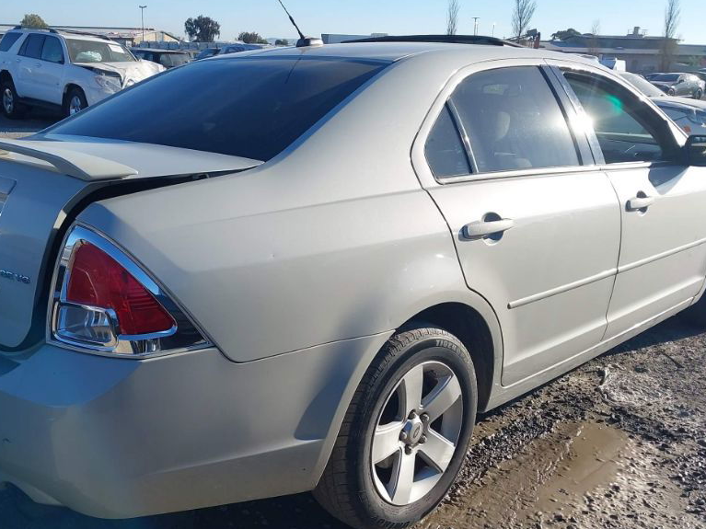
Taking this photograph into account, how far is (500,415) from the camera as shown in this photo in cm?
403

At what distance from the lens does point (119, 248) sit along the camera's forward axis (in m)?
2.14

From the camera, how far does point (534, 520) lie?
3124 mm

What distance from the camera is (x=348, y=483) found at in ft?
8.71

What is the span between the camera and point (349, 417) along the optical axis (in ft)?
8.57

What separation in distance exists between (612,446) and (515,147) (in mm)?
1441

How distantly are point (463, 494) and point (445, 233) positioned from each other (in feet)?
3.63

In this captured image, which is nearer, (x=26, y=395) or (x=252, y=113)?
(x=26, y=395)

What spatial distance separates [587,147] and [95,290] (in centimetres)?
254

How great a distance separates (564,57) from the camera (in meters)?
3.99

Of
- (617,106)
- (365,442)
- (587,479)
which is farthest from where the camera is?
(617,106)

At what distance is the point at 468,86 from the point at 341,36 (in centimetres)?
237

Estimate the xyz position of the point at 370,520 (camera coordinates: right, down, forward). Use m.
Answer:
(0.06, 0.87, 2.76)

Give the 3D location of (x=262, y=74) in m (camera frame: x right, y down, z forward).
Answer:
(-0.38, -0.79, 3.38)

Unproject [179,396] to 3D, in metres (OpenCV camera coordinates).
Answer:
(-0.47, 0.36, 2.18)

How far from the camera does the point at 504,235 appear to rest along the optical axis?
10.3 feet

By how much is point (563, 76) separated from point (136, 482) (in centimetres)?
277

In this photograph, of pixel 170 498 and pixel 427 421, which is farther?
pixel 427 421

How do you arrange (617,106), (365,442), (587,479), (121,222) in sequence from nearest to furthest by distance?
(121,222)
(365,442)
(587,479)
(617,106)

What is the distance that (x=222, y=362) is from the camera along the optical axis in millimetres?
2245

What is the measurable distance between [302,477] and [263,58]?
193 cm

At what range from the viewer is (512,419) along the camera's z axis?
399 cm

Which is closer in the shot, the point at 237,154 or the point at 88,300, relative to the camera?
the point at 88,300
